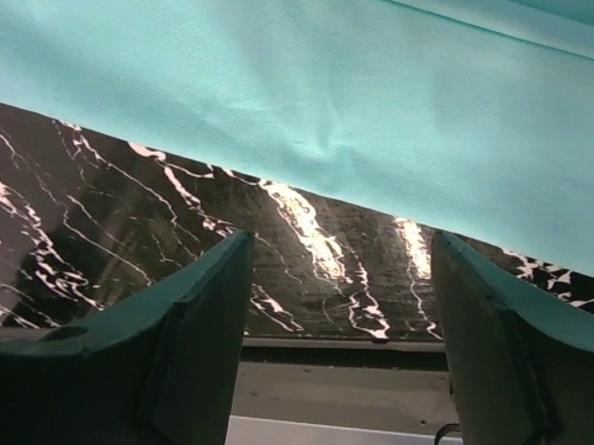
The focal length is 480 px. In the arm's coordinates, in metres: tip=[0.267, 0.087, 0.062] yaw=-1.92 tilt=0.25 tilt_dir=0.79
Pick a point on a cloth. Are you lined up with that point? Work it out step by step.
Cloth: at (493, 59)
Going straight down, the gripper lands at: (373, 132)
Error right in the image ≈ 0.039 m
Error up in the image ≈ 0.037 m
Image right, in the arm's axes = (cos(yaw), sin(yaw)) = (cos(-1.92), sin(-1.92)) = (-0.342, -0.940)
Image up, in the arm's axes = (-sin(yaw), cos(yaw)) = (0.940, -0.342)
Move = error right × image right + error up × image up = 0.039 × (-0.342, -0.940) + 0.037 × (0.940, -0.342) = (0.021, -0.049) m
New position = tip + move = (0.267, 0.087) + (0.021, -0.049) = (0.288, 0.038) m
Length of the move = √(0.021² + (-0.049)²) = 0.053 m
Lined up (within 0.02 m)? 0.053 ≥ 0.02, so no
